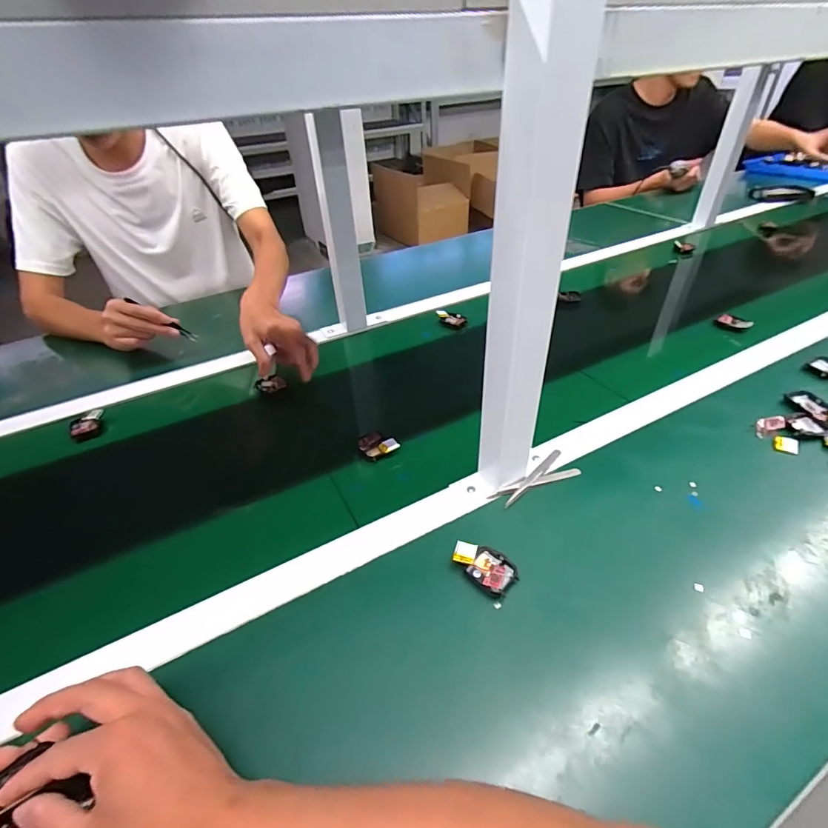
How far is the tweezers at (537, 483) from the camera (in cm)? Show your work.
Opposite edges: (490, 496), (581, 471)
Physical size parallel to the image plane ≈ 10.7 cm
Size in pixels = √((581 - 490)² + (496 - 471)²) = 94 px
Focal length ≈ 440 px
Distance = focal length · physical size / size in pixels = 440 · 10.7 / 94 = 50.1 cm
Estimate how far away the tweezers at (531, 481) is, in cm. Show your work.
Opposite edges: (505, 504), (560, 450)
Physical size parallel to the image plane ≈ 8.9 cm
Size in pixels = √((560 - 505)² + (504 - 450)²) = 77 px
Distance = focal length · physical size / size in pixels = 440 · 8.9 / 77 = 50.9 cm
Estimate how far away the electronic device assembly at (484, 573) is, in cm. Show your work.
Opposite edges: (457, 541), (510, 588)
Physical size parallel to the image plane ≈ 6.8 cm
Size in pixels = √((510 - 457)² + (588 - 541)²) = 71 px
Distance = focal length · physical size / size in pixels = 440 · 6.8 / 71 = 42.1 cm
